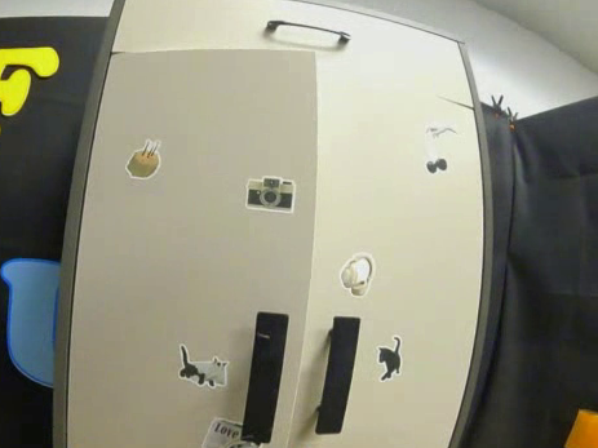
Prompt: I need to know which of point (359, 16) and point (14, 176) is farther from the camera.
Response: point (14, 176)

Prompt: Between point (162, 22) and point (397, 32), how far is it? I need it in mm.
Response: 354

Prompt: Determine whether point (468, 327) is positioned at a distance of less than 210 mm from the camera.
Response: no

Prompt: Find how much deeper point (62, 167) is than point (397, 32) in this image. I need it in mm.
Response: 225

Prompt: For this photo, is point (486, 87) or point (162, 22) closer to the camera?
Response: point (162, 22)

